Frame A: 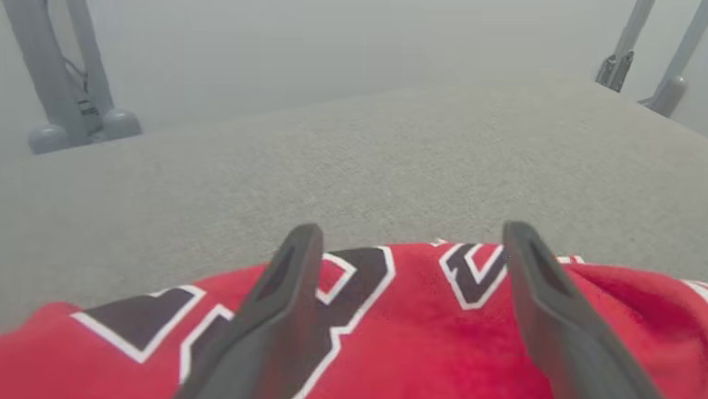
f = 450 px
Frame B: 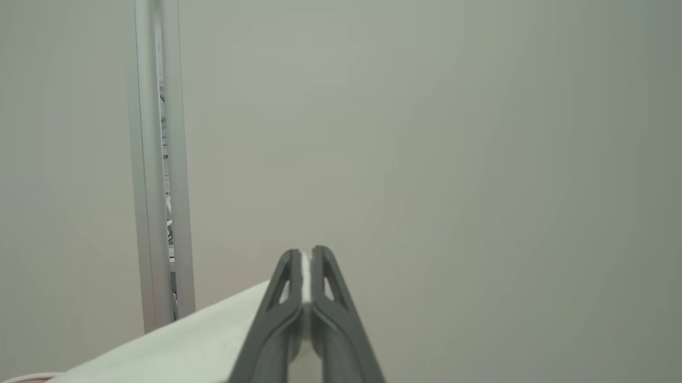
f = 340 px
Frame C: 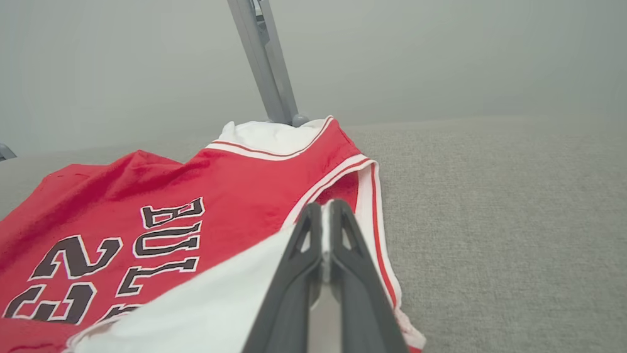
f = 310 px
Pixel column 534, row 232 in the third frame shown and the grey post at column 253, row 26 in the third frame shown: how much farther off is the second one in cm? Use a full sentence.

The grey post at column 253, row 26 in the third frame shown is more remote from the camera than pixel column 534, row 232 in the third frame shown by 39 cm.

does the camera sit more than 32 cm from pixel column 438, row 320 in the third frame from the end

Nope

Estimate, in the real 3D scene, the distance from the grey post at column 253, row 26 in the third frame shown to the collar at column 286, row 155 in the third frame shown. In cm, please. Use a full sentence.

Measured point to point, the grey post at column 253, row 26 in the third frame shown and the collar at column 286, row 155 in the third frame shown are 39 cm apart.

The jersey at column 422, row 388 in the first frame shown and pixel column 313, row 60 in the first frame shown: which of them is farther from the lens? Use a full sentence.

Comparing the jersey at column 422, row 388 in the first frame shown with pixel column 313, row 60 in the first frame shown, the object at greater depth is pixel column 313, row 60 in the first frame shown.

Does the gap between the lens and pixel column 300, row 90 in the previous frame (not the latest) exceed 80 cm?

Nope

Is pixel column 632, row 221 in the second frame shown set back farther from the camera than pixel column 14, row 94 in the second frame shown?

Nope

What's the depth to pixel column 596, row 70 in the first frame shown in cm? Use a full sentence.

Relative to the camera, pixel column 596, row 70 in the first frame shown sits at a depth of 94 cm.

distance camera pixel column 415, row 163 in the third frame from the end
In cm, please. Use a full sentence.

The camera is separated from pixel column 415, row 163 in the third frame from the end by 33 cm.

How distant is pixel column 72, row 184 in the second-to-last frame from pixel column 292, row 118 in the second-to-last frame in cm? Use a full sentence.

A string stretched from pixel column 292, row 118 in the second-to-last frame to pixel column 72, row 184 in the second-to-last frame would measure 36 cm.

